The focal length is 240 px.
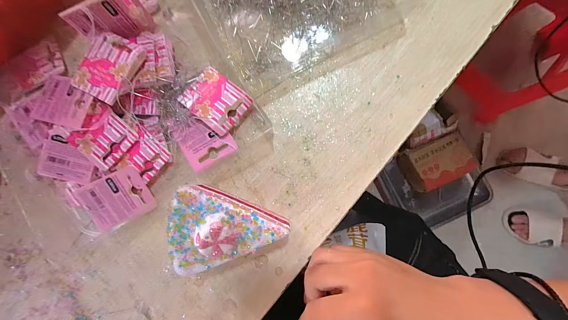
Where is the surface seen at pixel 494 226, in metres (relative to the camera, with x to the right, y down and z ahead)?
(0.763, 0.242, 0.868)

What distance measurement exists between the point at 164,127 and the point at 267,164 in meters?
0.102

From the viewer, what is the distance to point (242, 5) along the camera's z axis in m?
0.235

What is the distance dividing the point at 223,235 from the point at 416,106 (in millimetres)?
200

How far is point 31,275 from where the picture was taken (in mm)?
234

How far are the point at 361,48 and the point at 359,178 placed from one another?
123 millimetres

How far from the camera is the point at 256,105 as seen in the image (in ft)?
0.741

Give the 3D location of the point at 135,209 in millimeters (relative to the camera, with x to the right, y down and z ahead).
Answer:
(-137, 45, 222)

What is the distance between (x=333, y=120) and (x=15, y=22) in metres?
0.304

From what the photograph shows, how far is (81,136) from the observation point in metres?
0.216

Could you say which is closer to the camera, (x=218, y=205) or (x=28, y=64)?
(x=218, y=205)

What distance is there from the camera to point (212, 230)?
0.157 m

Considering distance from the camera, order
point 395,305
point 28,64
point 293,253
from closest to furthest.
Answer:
point 395,305 < point 293,253 < point 28,64

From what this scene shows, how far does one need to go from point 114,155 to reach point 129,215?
5.6 centimetres

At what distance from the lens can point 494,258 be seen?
85.6cm

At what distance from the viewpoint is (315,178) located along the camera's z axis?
22.2cm

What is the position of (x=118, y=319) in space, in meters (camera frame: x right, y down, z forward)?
(-0.154, 0.148, 0.223)

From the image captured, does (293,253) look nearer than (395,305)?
No

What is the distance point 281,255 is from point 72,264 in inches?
7.80

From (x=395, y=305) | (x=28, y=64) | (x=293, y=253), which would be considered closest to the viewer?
(x=395, y=305)

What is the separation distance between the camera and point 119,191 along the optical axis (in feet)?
0.709

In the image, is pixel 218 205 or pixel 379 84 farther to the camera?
pixel 379 84

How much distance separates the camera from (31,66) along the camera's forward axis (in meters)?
0.241
